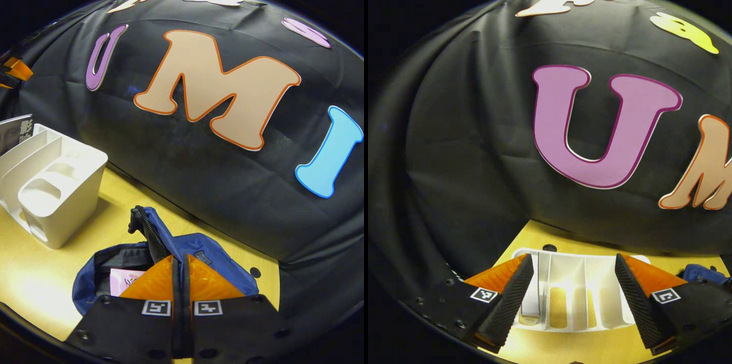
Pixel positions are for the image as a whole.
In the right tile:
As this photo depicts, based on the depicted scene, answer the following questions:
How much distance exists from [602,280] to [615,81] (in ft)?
1.722

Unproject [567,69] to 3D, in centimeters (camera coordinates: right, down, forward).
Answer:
(2.4, -28.3, 27.8)

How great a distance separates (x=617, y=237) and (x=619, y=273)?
416mm

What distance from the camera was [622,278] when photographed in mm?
98

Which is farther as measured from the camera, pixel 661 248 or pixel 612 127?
pixel 661 248

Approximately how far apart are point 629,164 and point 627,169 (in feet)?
0.050

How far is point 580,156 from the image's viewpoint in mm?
353

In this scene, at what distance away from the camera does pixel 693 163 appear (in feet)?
0.820

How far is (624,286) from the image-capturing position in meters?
0.089

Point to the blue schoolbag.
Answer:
(703, 273)

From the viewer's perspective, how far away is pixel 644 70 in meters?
0.218

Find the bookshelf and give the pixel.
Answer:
[576, 298]

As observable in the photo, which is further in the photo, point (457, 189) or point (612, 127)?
point (457, 189)

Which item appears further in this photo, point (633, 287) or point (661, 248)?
point (661, 248)

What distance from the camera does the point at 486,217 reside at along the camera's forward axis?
52.3 cm

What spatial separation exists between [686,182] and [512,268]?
1.301 ft

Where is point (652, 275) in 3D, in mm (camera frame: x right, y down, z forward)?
(69, 77, 80)

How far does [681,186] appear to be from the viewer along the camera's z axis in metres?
0.290

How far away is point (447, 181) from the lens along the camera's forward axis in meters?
0.402
